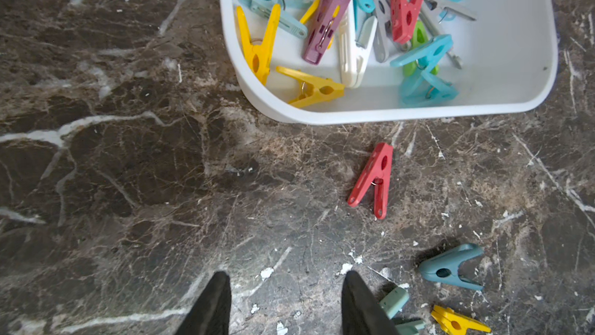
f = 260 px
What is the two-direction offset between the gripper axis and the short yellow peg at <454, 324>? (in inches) Right: 5.6 in, down: 5.3 in.
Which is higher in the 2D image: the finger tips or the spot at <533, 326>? The finger tips.
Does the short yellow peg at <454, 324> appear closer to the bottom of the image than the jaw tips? Yes.
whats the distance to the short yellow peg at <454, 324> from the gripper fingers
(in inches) 8.1 in.
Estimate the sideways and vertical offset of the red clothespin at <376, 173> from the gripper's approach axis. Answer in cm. Right: 7.1 cm, down: 2.3 cm.
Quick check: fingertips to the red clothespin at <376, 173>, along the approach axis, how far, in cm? 10.6 cm.
